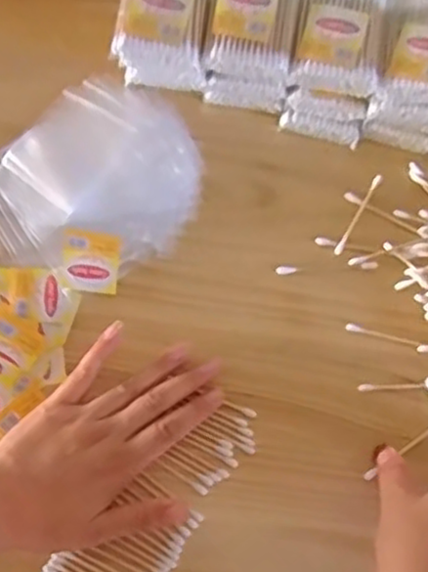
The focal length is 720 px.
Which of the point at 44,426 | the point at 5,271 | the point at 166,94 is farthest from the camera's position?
the point at 166,94

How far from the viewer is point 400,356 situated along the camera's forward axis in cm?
51.4

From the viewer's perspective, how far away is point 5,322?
19.05 inches

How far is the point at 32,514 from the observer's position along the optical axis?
0.409 m

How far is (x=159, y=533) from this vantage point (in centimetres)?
45.2

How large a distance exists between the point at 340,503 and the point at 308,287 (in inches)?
5.98

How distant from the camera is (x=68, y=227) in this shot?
0.504m

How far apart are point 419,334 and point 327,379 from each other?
0.233ft

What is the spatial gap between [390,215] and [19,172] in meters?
0.270

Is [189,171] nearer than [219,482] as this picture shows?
No

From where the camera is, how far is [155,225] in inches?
20.48

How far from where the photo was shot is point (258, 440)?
1.600ft

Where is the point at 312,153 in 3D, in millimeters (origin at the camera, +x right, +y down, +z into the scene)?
(70, -95, 558)

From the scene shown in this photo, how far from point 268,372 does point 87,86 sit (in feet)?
0.817

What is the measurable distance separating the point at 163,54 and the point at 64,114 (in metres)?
0.089

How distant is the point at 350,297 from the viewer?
1.723 feet

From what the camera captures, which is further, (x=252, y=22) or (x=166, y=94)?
(x=166, y=94)

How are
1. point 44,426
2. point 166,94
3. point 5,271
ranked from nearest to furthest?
point 44,426
point 5,271
point 166,94

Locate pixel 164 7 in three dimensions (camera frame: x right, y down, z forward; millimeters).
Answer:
(-35, -183, 506)

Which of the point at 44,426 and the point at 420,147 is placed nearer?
the point at 44,426

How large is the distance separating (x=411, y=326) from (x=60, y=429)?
255 mm

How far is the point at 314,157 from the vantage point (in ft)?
1.828

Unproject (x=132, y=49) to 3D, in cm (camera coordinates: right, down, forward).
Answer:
(-5.6, -15.5, 49.9)
